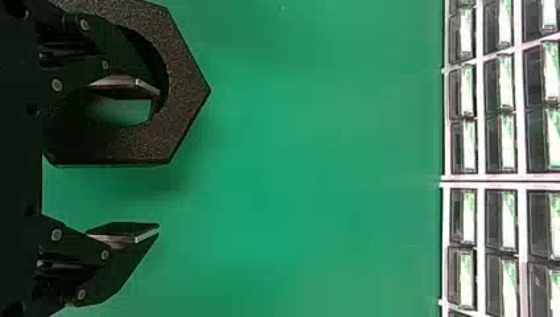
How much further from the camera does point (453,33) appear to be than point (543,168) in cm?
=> Approximately 9.4 cm.
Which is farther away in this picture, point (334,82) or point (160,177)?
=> Point (334,82).
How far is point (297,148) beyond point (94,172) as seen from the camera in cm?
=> Approximately 8.6 cm.
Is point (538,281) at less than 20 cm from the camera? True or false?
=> False.
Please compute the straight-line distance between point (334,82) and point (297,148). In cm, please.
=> Approximately 9.0 cm.
